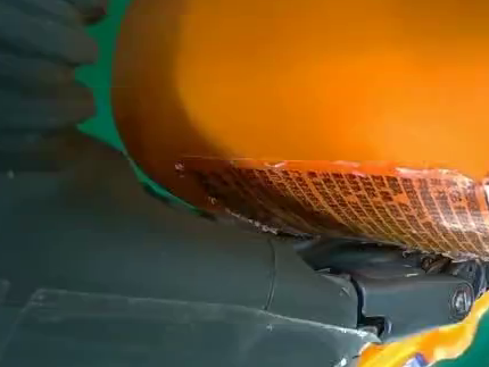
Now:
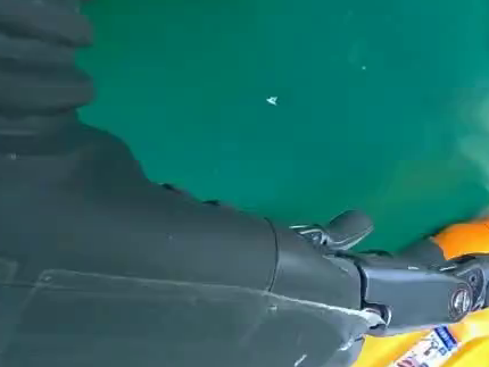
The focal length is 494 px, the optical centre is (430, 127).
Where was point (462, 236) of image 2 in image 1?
hidden
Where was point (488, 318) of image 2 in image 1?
hidden
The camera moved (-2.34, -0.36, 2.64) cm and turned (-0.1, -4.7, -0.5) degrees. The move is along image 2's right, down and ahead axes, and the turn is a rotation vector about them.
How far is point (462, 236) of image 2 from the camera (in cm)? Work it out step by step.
In image 1: hidden, so can't triangulate
Depth: about 31.9 cm
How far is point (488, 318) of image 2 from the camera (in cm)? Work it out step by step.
In image 1: hidden, so can't triangulate
Depth: about 36.4 cm
